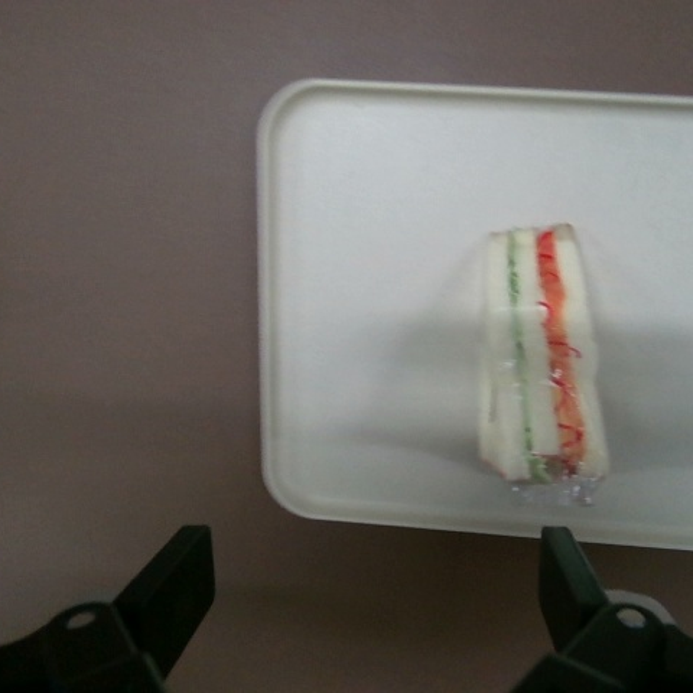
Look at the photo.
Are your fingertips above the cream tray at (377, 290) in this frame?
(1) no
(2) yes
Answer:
1
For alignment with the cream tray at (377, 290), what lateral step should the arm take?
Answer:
Left by 1.4 centimetres.
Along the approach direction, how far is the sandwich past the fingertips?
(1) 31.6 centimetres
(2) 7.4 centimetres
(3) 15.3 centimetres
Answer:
3
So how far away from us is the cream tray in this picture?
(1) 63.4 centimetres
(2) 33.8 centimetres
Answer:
2
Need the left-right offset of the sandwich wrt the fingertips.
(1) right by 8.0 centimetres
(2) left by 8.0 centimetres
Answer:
1
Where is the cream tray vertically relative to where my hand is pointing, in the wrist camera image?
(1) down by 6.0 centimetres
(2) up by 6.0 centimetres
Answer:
2
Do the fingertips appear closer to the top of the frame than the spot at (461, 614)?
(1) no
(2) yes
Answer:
2
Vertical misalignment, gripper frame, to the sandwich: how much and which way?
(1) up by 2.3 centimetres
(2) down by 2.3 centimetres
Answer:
1
